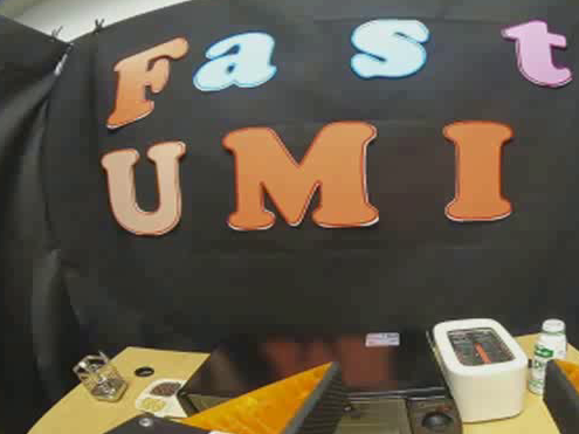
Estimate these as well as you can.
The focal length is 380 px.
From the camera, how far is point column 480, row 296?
87.2 cm.
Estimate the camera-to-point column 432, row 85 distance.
89.9 cm.
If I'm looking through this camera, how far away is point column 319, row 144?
97.9 cm.
